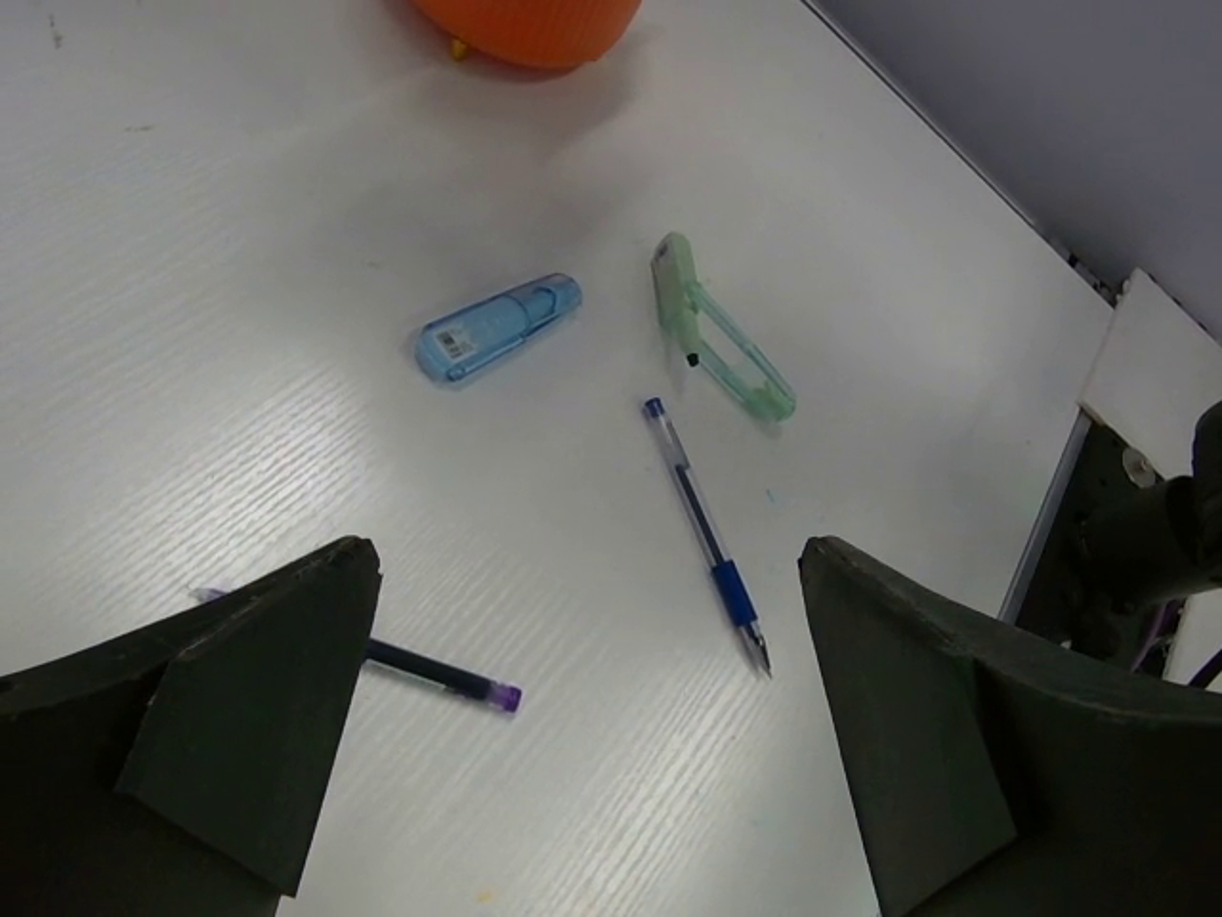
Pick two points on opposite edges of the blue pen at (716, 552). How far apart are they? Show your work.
Physical size ≈ 13.6 cm
Opposite edges: (651, 400), (767, 672)
Apparent size = √((767 - 651)² + (672 - 400)²) = 296 px
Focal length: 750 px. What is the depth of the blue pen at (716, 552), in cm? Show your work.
Distance = focal length · physical size / apparent size = 750 · 13.6 / 296 = 34.5 cm
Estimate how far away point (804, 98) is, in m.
0.51
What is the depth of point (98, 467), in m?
0.26
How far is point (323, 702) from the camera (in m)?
0.12
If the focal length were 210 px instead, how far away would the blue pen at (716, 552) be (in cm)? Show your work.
Distance = focal length · physical size / apparent size = 210 · 13.6 / 296 = 9.6 cm
